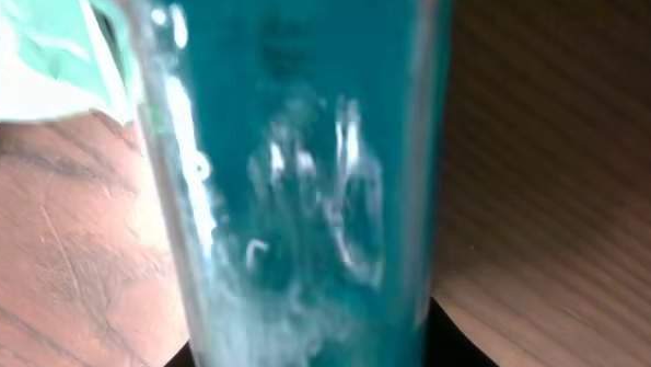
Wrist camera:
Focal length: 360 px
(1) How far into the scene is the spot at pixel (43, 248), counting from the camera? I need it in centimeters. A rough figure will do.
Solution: 11 centimeters
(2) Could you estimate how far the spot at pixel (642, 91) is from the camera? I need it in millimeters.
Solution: 82 millimeters
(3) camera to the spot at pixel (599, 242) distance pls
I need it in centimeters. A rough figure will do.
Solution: 10 centimeters
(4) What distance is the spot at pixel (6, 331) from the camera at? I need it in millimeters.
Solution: 121 millimeters
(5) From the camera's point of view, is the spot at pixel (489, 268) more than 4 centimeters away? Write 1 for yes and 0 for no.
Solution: 1
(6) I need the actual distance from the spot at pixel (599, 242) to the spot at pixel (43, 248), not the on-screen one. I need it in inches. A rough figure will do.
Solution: 6 inches
